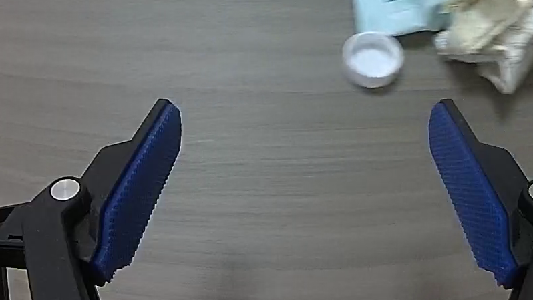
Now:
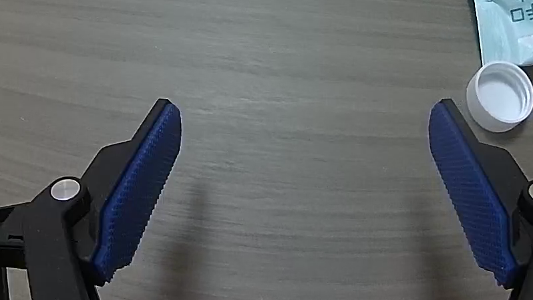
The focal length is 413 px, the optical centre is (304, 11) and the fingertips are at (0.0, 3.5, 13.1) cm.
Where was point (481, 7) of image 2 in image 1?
out of view
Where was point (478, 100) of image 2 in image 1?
[350, 64]
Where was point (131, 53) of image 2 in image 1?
[112, 64]
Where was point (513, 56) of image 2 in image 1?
[385, 28]
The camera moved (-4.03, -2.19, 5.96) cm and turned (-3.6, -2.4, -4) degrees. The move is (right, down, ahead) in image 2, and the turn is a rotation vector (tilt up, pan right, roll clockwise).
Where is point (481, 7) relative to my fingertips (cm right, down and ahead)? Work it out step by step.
In image 1: out of view, so can't triangulate
Depth ≈ 18.6 cm
Right of the camera ≈ 8.6 cm
Down from the camera ≈ -0.2 cm
Offset = (right, down, depth) − fingertips = (8.6, -0.2, 18.6) − (0.0, 3.5, 13.1) = (8.6, -3.7, 5.5) cm
If I closed now, would that point be between the fingertips? no
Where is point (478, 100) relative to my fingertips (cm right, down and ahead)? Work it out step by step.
In image 1: (350, 64)
Lens distortion: too large to triangulate
Depth ≈ 15.5 cm
Right of the camera ≈ 7.1 cm
Down from the camera ≈ 3.7 cm
Offset = (right, down, depth) − fingertips = (7.1, 3.7, 15.5) − (0.0, 3.5, 13.1) = (7.1, 0.2, 2.4) cm
If I closed now, would that point be between the fingertips? no
